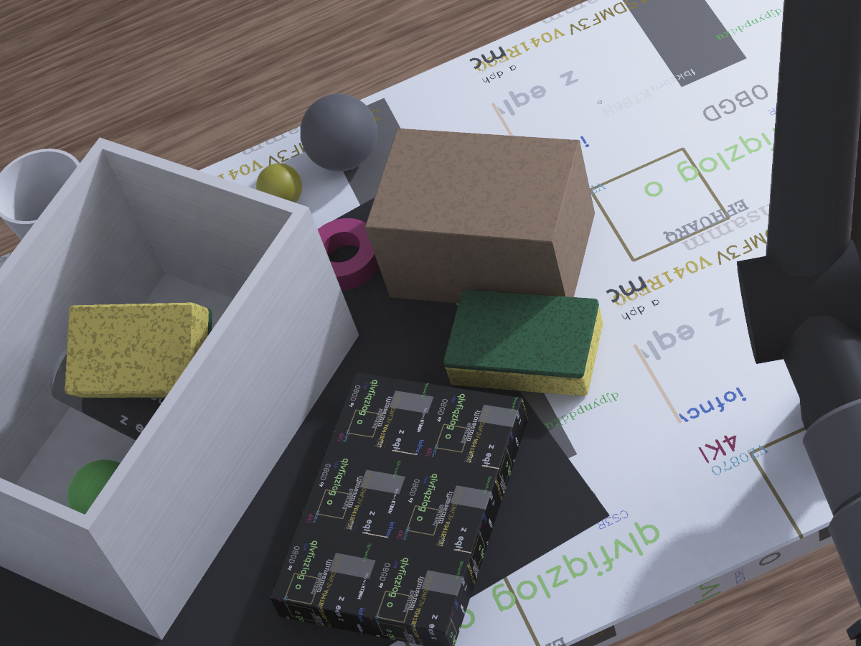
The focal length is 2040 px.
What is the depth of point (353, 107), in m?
1.734
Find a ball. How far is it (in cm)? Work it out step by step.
Pixel: (280, 181)
Opposite edges: (259, 173), (301, 187)
Size in the image = sqrt((301 - 259)^2 + (187 - 173)^2) = 44 px
Actual size ≈ 3.7 cm
Distance from the camera = focal length * actual size / size in the image = 2040 * 3.7 / 44 = 171.5 cm
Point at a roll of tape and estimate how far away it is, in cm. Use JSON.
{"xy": [349, 236], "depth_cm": 171.4}
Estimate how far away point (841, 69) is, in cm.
104.8
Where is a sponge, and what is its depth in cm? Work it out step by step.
Pixel: (524, 342)
Opposite edges: (450, 335), (597, 348)
Size in the image = sqrt((597 - 450)^2 + (348 - 335)^2) = 148 px
Actual size ≈ 11.6 cm
Distance from the camera = focal length * actual size / size in the image = 2040 * 11.6 / 148 = 159.9 cm
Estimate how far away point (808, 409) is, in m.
1.067
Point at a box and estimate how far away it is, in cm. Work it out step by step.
Pixel: (401, 510)
Opposite edges: (358, 632), (439, 385)
Size in the image = sqrt((439 - 358)^2 + (632 - 385)^2) = 260 px
Actual size ≈ 20.6 cm
Distance from the camera = focal length * actual size / size in the image = 2040 * 20.6 / 260 = 161.6 cm
